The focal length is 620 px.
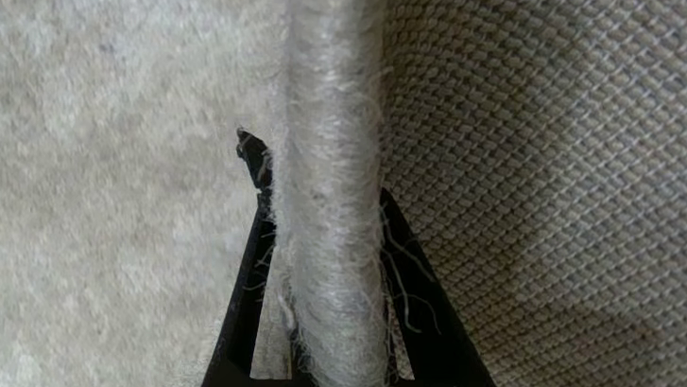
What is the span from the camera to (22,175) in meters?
0.285

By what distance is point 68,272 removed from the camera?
305 millimetres

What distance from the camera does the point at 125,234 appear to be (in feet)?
0.937

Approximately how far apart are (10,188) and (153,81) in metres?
0.107

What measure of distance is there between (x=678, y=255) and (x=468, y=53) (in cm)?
8.4

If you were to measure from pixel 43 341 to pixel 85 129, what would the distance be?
0.144m

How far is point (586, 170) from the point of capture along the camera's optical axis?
7.41 inches

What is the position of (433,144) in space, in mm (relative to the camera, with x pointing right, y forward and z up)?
(27, 198, 15)

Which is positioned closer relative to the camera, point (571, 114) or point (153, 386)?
point (571, 114)

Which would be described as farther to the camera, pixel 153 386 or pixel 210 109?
pixel 153 386

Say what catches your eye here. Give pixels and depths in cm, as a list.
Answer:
- woven underside [611, 112]: 17.9 cm

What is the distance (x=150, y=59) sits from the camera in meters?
0.244

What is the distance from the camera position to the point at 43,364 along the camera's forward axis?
1.123 ft

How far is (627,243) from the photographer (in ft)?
0.630

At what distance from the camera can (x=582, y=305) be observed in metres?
0.201

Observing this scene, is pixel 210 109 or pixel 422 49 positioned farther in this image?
pixel 210 109

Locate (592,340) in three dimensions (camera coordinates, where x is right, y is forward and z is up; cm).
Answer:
(7.7, 20.2, -4.6)

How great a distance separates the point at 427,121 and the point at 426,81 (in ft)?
0.043
